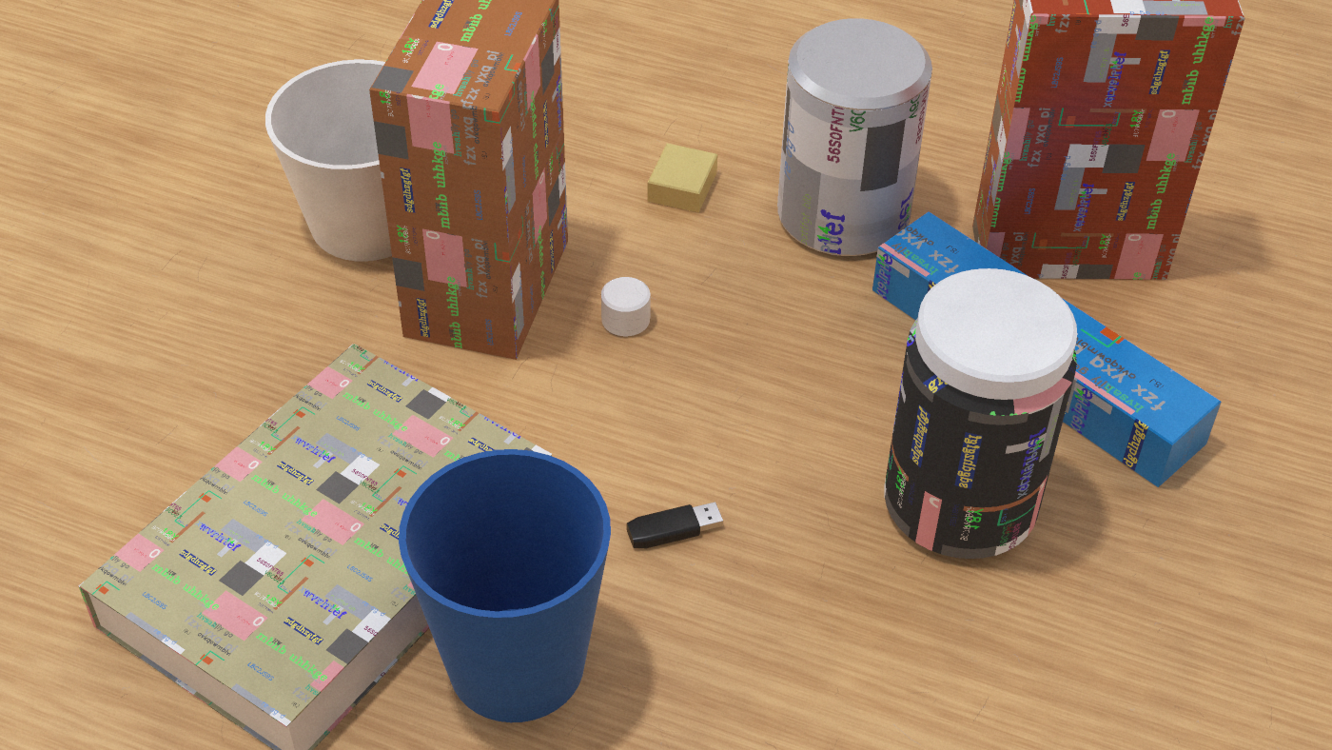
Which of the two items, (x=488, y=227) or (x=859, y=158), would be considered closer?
(x=488, y=227)

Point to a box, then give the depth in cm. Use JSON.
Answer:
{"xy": [474, 168], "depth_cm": 85.1}

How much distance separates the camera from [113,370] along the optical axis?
3.065 ft

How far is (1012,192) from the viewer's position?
3.088 feet

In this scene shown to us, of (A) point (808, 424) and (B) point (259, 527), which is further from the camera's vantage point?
(A) point (808, 424)

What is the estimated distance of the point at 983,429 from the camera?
2.575ft

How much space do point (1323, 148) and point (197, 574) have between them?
68.1 centimetres

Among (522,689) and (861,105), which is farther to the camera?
(861,105)

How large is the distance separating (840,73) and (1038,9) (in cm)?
11.2

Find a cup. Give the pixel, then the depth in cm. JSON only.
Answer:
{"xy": [333, 134], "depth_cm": 100.3}

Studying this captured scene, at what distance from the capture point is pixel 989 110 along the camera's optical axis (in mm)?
1083

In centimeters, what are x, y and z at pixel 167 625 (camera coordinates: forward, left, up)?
(79.0, 21.6, -10.8)

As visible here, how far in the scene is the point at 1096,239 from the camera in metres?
0.965

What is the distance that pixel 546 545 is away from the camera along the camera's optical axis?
802 millimetres

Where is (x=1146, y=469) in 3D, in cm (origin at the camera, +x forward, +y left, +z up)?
(88.8, -23.4, -4.6)

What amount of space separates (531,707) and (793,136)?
0.341 metres

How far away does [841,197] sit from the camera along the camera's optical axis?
0.961m

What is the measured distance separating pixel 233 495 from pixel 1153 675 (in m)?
0.425

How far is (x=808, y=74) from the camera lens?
0.928 metres
